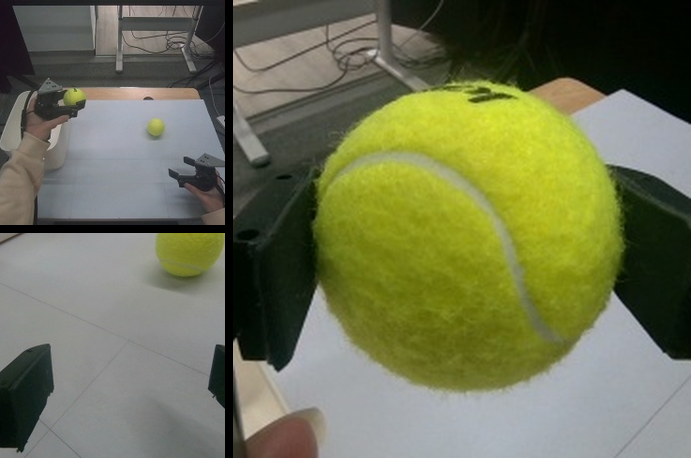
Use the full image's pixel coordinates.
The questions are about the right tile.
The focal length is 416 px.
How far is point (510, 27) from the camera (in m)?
1.782
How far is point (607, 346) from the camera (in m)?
0.337
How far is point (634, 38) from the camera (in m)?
1.247
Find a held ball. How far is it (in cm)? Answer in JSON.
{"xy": [468, 233], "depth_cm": 7.7}
